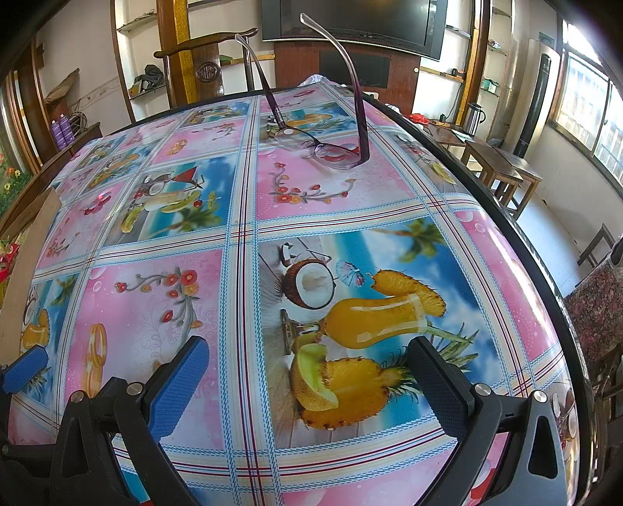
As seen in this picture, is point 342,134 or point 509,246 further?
point 342,134

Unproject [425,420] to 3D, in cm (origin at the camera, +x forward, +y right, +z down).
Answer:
(8.9, 5.7, 7.3)

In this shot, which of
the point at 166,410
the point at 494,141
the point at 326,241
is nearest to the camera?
the point at 166,410

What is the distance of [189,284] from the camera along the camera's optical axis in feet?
0.452

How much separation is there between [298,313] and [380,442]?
0.261 feet

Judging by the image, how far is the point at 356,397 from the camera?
3.91 inches

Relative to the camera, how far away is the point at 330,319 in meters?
0.124

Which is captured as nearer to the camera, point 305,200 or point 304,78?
point 305,200

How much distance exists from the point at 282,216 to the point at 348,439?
0.485ft

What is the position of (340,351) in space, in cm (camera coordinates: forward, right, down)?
(11.3, 1.6, 4.1)

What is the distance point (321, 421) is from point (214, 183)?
0.209 m

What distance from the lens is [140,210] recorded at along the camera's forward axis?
0.607ft

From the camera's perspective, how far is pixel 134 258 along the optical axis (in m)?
0.150

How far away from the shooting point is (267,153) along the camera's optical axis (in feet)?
0.775

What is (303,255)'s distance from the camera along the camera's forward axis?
150 millimetres

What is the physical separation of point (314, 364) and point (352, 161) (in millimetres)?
185

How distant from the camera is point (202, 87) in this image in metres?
0.752

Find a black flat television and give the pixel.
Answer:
(350, 23)
